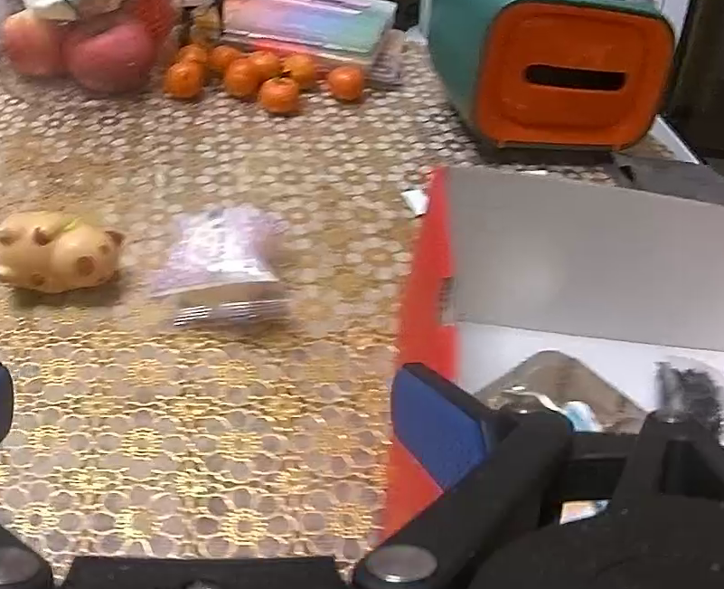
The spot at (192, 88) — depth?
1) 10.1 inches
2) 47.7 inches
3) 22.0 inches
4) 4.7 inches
3)
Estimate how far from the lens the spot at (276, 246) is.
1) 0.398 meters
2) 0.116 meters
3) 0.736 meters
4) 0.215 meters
1)
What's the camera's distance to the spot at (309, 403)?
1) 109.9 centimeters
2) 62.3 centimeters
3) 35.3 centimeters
3)
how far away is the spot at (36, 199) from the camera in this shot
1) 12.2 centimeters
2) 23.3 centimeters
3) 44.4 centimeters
3)
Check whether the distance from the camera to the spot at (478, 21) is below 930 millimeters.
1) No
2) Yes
2)
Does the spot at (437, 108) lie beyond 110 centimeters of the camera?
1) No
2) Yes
1)
